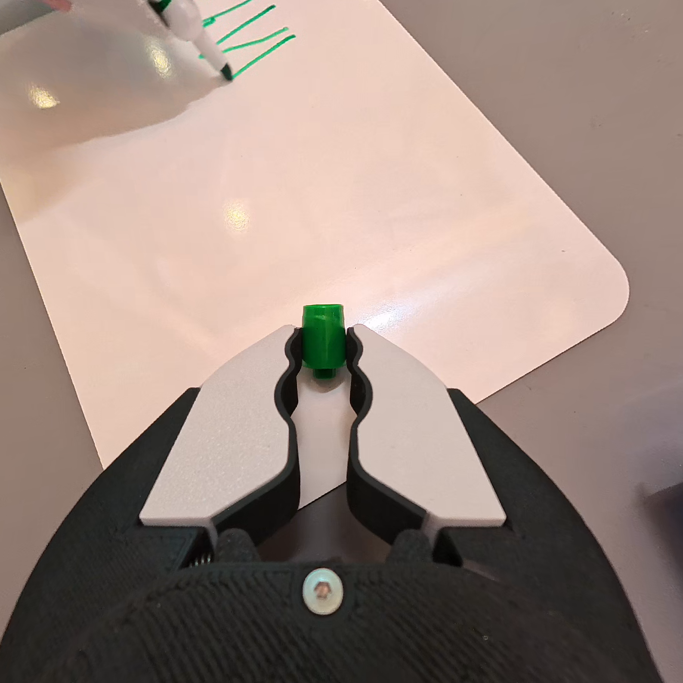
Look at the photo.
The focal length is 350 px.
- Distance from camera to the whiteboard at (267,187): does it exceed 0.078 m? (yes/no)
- Yes
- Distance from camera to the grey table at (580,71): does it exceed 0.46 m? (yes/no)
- No
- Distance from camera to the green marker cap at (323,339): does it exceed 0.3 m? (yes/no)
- No
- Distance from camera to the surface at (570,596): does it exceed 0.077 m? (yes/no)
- No
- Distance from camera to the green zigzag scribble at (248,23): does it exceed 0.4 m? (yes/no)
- No
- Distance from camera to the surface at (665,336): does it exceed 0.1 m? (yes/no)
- Yes
